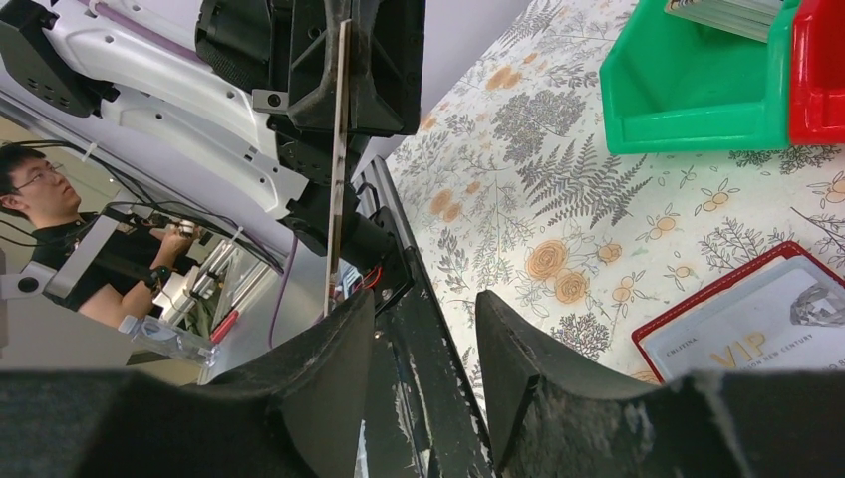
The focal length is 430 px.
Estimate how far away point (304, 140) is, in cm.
32.2
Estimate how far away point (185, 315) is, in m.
1.354
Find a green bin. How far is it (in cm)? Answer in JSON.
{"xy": [694, 79], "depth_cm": 35.4}
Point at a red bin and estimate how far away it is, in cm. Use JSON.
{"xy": [817, 75], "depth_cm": 22.7}
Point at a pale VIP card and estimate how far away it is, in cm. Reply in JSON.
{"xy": [769, 326], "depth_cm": 22.0}
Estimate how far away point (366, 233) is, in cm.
54.7
